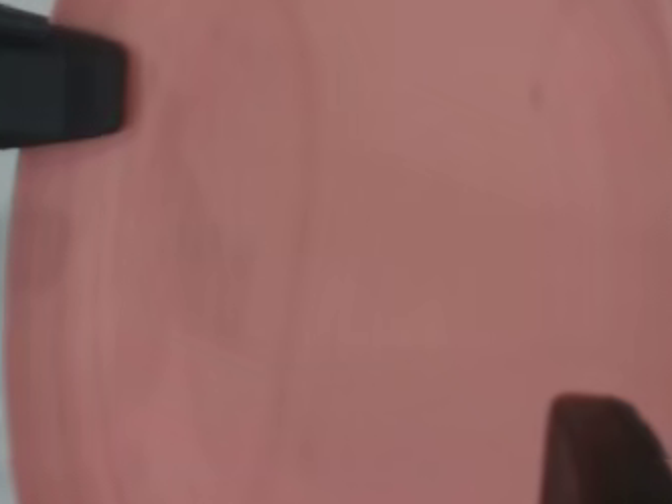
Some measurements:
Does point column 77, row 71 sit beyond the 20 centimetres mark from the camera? yep
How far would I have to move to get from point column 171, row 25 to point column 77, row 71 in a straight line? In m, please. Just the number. 0.026
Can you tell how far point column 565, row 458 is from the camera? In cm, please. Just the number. 11.7
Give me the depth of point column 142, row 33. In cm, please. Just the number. 30.8
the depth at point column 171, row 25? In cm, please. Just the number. 30.2
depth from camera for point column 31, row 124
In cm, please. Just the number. 29.8
